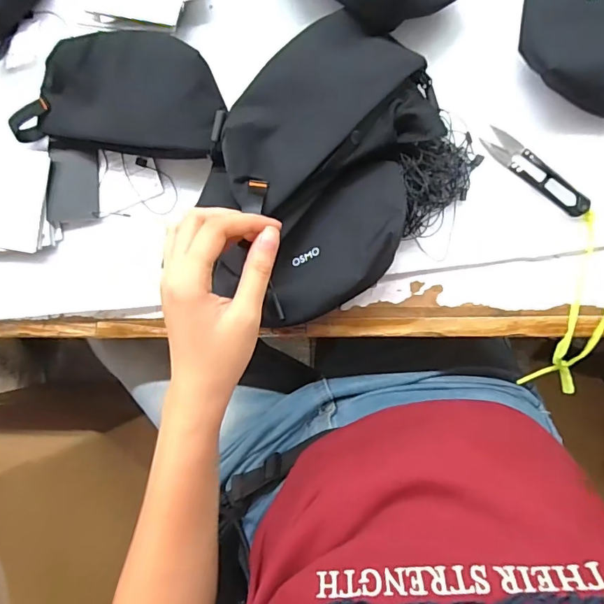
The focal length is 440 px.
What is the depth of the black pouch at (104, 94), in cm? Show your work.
Edges: (10, 117), (219, 139)
Real span ≈ 19.1 cm
Apparent span = √((219 - 10)² + (139 - 117)²) = 210 px
Depth = focal length × real span / apparent span = 440 × 19.1 / 210 = 40.0 cm
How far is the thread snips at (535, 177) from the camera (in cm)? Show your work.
Edges: (480, 137), (580, 216)
Real span ≈ 10.5 cm
Apparent span = √((580 - 480)² + (216 - 137)²) = 127 px
Depth = focal length × real span / apparent span = 440 × 10.5 / 127 = 36.4 cm
